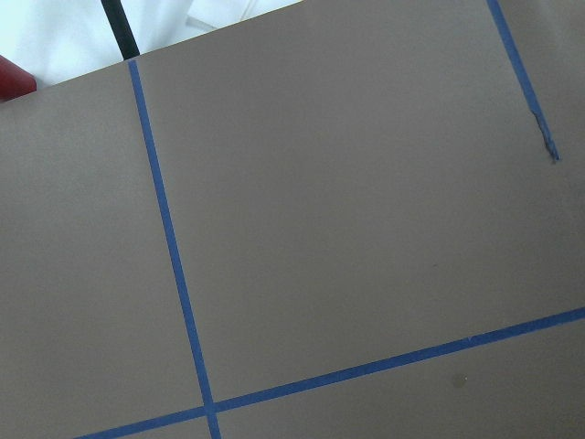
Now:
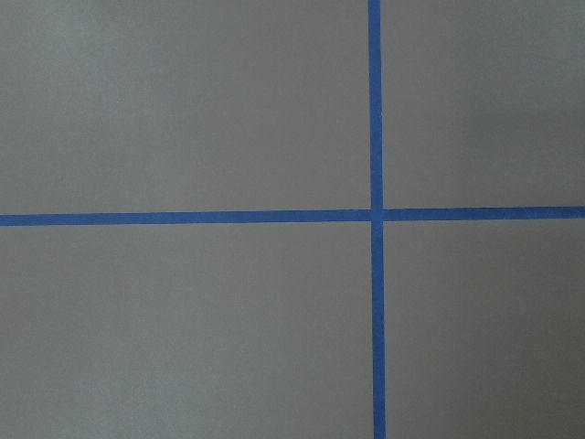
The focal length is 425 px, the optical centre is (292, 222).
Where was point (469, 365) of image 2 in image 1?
out of view
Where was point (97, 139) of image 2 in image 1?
out of view
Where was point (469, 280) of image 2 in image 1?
out of view
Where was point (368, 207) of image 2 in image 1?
[202, 404]
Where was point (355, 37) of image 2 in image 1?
[165, 270]
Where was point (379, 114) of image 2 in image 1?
[195, 326]
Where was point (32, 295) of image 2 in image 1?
out of view
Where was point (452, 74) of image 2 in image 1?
[242, 282]
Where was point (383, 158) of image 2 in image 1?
[206, 360]
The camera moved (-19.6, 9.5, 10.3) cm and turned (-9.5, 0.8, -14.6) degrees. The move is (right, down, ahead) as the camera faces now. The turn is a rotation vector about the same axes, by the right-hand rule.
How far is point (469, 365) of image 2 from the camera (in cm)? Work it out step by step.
Match in image 1: out of view, so can't triangulate
Estimated depth ≈ 34.9 cm
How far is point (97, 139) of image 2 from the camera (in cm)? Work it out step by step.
Match in image 1: out of view, so can't triangulate
Estimated depth ≈ 37.7 cm
